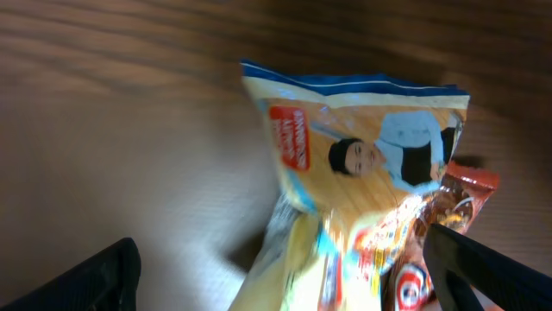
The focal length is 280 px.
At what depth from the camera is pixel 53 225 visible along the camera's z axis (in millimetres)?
195

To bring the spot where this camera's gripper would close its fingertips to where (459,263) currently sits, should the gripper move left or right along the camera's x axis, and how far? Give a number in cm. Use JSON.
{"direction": "right", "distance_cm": 5.1}

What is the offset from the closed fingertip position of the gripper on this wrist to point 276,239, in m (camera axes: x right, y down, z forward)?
(0.002, 0.021, 0.087)

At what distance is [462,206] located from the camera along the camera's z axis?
0.174 meters

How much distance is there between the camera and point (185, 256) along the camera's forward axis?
20.0 cm

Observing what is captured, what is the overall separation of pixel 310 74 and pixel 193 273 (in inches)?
6.39

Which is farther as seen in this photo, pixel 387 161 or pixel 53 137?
pixel 53 137

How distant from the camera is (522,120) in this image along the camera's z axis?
192mm

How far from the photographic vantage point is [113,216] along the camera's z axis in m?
0.195

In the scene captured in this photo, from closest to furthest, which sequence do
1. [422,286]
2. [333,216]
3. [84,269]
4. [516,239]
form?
1. [84,269]
2. [333,216]
3. [422,286]
4. [516,239]

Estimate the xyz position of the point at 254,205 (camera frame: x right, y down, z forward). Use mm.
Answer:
(-14, 36, 196)

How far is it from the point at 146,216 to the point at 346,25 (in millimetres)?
188

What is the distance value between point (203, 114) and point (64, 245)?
0.138 metres

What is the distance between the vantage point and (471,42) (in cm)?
18.6

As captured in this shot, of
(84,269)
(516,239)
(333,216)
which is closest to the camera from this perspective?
(84,269)

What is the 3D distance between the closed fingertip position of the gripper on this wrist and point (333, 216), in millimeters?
38

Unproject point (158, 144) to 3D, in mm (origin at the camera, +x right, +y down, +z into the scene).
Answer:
(-78, -6, 190)

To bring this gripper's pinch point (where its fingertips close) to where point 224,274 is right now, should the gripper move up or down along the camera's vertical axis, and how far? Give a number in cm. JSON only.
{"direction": "down", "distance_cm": 5.2}

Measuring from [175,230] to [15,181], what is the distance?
4.48 inches

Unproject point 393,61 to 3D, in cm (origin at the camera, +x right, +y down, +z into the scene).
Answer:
(8.0, -6.2, 18.6)

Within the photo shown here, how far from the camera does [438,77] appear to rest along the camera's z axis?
0.617 ft

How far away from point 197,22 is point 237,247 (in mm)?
155

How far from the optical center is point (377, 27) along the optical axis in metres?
0.183

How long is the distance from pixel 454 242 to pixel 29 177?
24.6 centimetres

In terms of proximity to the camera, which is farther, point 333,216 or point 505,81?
point 505,81

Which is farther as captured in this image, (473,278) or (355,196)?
(355,196)

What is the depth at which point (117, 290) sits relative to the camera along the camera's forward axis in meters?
0.083
